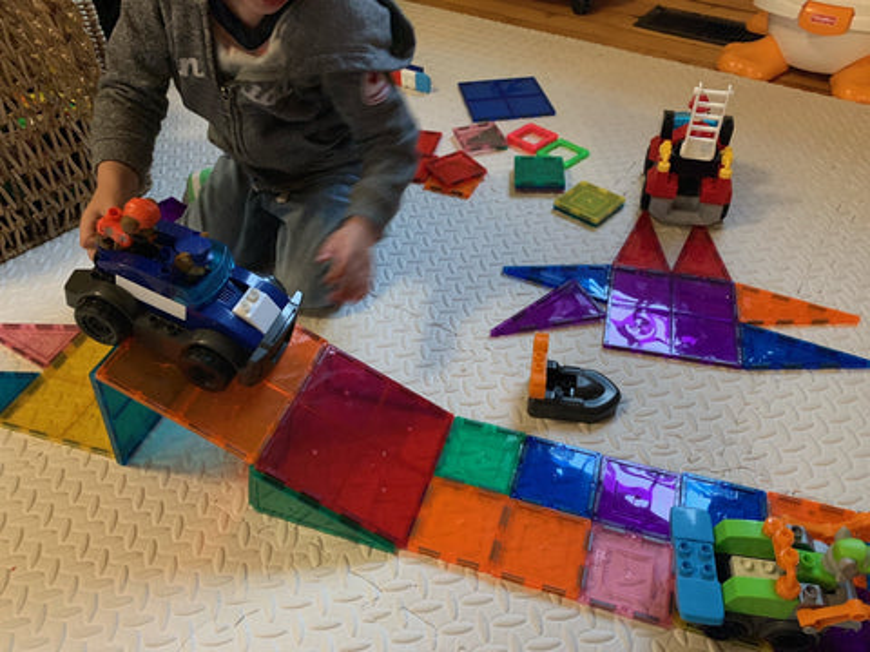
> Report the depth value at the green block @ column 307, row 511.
Somewhere near 1009 millimeters.
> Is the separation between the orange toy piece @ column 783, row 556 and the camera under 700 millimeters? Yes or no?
no
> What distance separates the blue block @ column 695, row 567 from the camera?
That's 942 millimeters.
